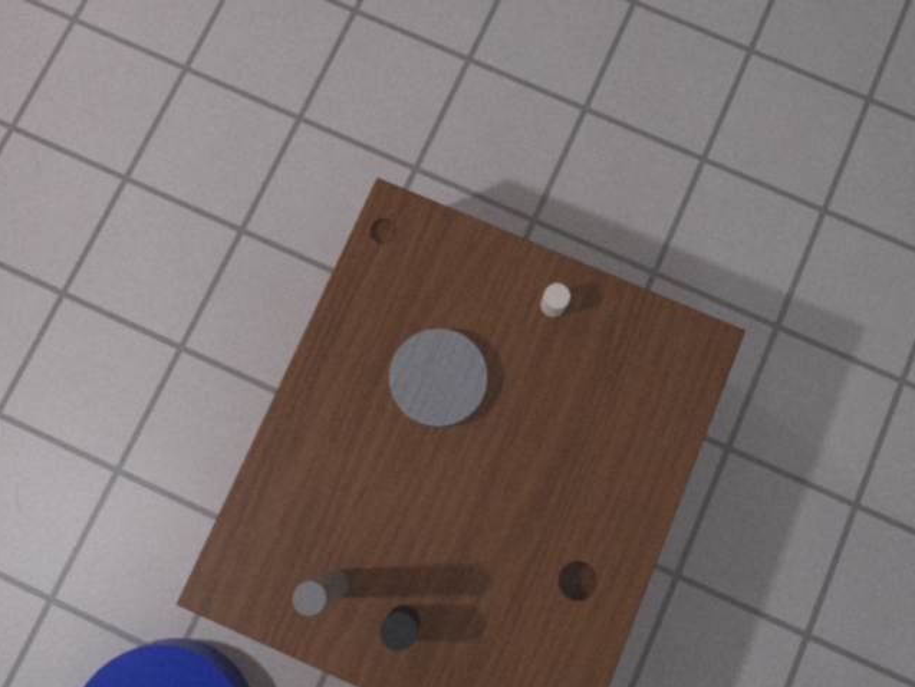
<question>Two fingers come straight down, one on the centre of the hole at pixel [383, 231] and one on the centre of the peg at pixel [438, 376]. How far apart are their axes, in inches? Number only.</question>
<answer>2.2</answer>
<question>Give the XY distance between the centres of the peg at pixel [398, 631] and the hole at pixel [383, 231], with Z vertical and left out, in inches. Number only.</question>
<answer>5.3</answer>
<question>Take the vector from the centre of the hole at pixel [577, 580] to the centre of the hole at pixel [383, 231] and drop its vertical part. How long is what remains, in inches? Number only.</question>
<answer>5.5</answer>
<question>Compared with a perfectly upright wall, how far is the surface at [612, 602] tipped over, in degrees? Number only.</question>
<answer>90</answer>
